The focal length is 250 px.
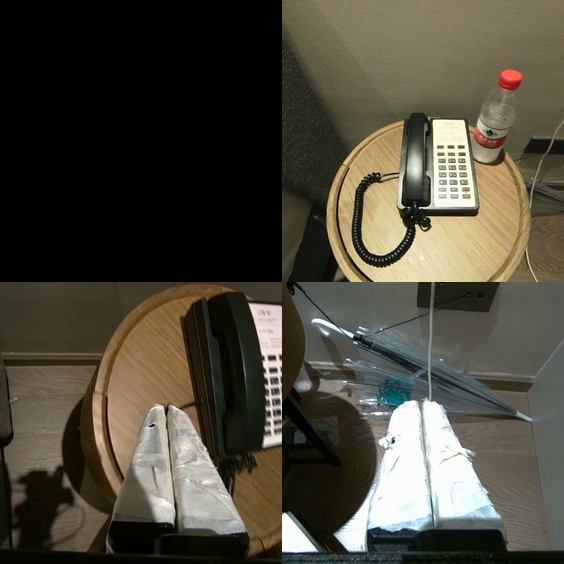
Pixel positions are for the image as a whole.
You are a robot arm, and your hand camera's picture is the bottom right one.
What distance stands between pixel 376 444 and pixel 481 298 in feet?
1.590

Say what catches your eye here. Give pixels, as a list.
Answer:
- folded clear umbrella (420, 372)

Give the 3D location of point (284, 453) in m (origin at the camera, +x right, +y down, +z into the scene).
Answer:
(-0.412, 0.091, 0.705)

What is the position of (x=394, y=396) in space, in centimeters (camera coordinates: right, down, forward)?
(-8.7, -7.9, 75.3)

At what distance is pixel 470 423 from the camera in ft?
2.581

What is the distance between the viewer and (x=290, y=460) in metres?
0.700

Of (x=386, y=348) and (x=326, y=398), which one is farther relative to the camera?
(x=326, y=398)

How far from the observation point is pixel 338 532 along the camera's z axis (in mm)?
676

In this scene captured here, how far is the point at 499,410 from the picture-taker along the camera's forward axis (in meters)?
0.810

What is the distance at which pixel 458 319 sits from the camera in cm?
63.4

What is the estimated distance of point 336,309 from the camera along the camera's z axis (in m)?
0.605

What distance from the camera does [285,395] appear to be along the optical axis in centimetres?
34.7

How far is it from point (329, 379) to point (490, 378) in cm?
53.5

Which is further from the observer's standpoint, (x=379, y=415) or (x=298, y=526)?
(x=379, y=415)

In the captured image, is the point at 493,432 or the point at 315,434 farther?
the point at 493,432

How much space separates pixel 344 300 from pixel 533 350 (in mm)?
519

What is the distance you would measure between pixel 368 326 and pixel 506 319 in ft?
1.138

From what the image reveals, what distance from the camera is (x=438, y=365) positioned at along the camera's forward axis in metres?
0.721
